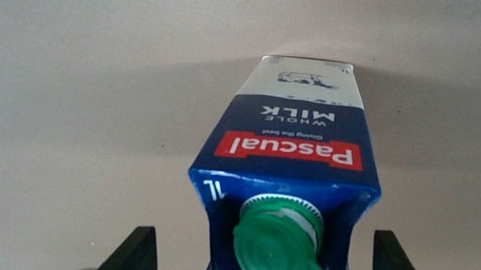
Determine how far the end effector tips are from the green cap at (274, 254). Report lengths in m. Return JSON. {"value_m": 0.046}
